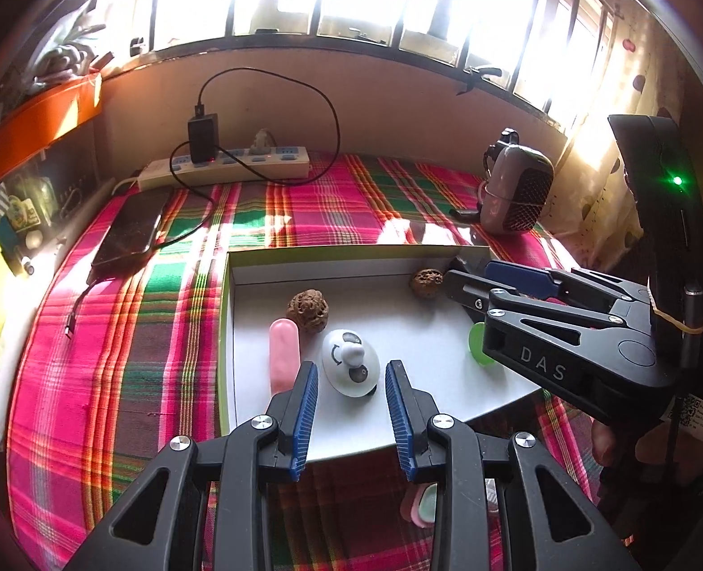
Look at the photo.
Input: please estimate depth for the surface at (408, 441)
I need it in cm. Leave out the unit.
Output: 7.1
Input: Is the distance from the camera to the surface at (373, 514) smaller than the distance from the camera to the surface at (246, 93)?
Output: Yes.
Input: Along the viewing direction, how far away is the surface at (527, 118), in cm? Leave out the unit.
Output: 45.7
